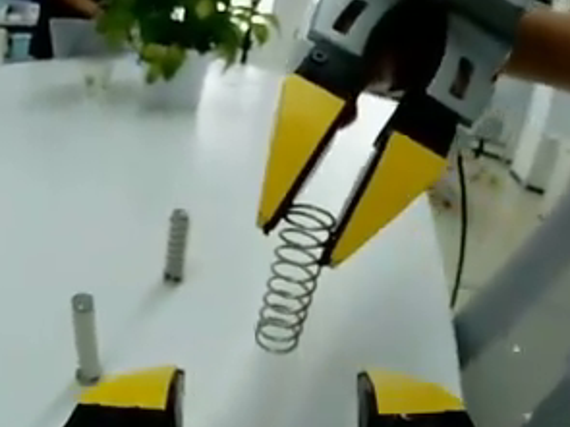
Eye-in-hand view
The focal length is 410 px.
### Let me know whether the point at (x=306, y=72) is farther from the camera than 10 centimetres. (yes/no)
Yes.

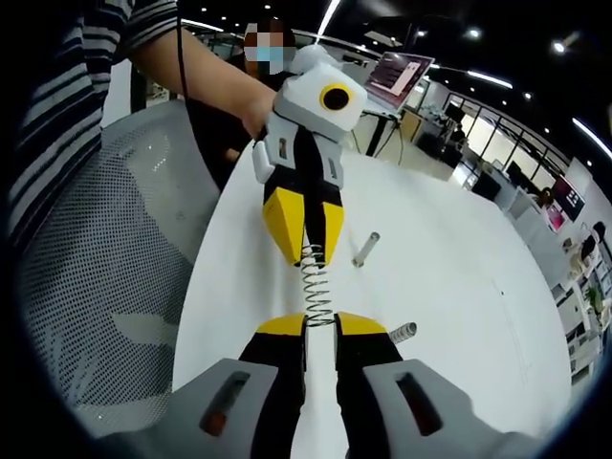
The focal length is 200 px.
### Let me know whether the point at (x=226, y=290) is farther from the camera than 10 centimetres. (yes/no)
Yes.

